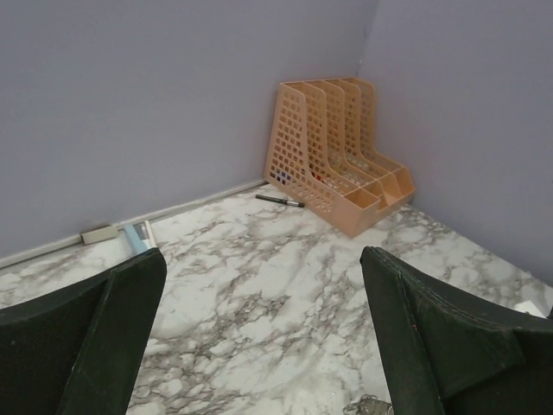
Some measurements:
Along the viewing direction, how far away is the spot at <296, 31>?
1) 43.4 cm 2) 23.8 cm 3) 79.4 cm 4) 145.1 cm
3
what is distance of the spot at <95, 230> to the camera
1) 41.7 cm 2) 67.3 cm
2
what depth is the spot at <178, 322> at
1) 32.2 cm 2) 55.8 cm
2
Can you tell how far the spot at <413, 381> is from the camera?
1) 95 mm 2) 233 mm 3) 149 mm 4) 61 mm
1
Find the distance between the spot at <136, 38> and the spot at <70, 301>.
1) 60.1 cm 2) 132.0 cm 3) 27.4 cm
1
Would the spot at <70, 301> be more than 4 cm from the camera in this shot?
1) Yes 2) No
1
